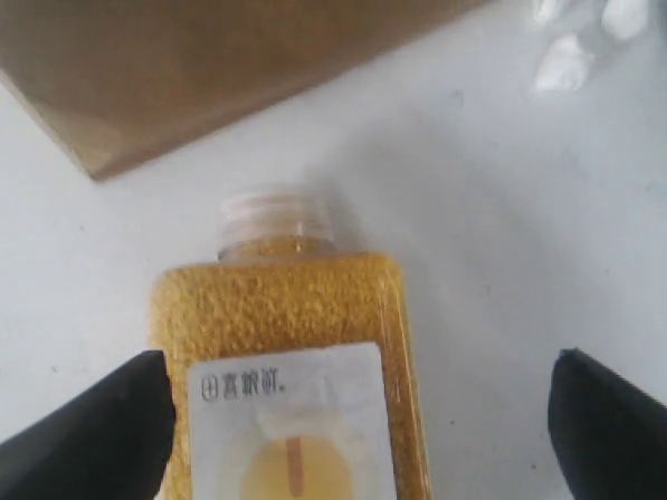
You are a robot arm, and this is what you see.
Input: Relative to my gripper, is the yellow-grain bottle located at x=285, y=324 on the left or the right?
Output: Left.
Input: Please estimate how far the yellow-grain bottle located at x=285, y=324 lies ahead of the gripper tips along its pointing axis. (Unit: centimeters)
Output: Roughly 4.8 centimeters ahead of the tips.
